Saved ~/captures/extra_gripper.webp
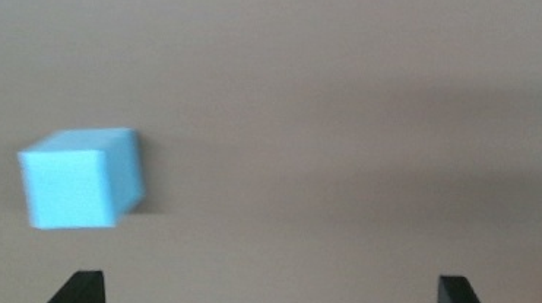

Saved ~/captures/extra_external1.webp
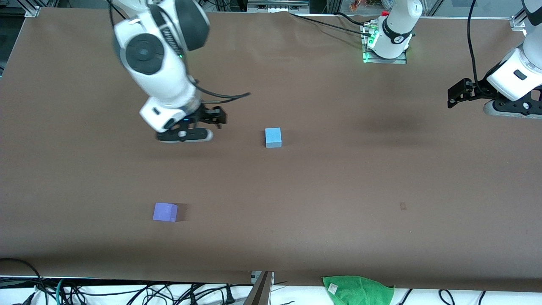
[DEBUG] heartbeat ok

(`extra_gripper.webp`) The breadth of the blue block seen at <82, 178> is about 9 centimetres.
